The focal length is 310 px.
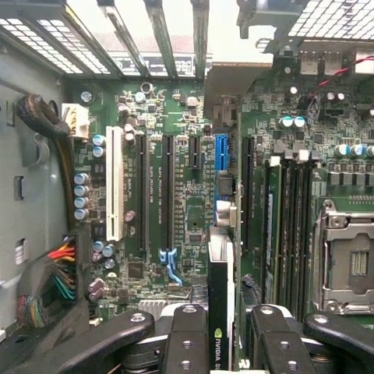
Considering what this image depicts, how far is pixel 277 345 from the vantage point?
0.082 m

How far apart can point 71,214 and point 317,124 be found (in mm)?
206

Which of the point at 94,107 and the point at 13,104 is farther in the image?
the point at 94,107

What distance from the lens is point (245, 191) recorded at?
0.239 meters

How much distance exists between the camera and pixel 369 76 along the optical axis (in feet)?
0.695

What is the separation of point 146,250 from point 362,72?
0.206m

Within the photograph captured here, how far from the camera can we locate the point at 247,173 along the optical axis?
0.779 feet

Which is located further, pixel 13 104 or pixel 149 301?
pixel 149 301

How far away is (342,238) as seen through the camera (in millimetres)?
235

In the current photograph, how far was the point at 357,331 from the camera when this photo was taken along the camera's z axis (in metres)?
0.089

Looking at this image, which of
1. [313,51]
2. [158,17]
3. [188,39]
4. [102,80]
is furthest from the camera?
[102,80]

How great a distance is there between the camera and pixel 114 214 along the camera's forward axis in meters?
0.238

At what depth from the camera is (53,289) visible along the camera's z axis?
206 mm

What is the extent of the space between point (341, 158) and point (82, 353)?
227 mm

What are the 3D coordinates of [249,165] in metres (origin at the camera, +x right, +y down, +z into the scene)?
(0.049, -0.017, 0.238)

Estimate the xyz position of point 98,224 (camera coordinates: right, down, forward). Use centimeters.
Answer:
(-6.9, 3.0, 24.4)

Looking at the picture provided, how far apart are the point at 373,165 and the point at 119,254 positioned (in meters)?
0.217

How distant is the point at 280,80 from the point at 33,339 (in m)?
0.237

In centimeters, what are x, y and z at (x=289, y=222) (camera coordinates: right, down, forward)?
(8.2, 2.8, 23.9)

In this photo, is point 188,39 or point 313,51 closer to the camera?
point 188,39

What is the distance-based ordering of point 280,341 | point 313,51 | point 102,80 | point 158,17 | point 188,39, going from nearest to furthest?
point 280,341, point 158,17, point 188,39, point 313,51, point 102,80

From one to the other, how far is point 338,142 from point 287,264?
4.18 inches

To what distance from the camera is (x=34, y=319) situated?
0.600ft
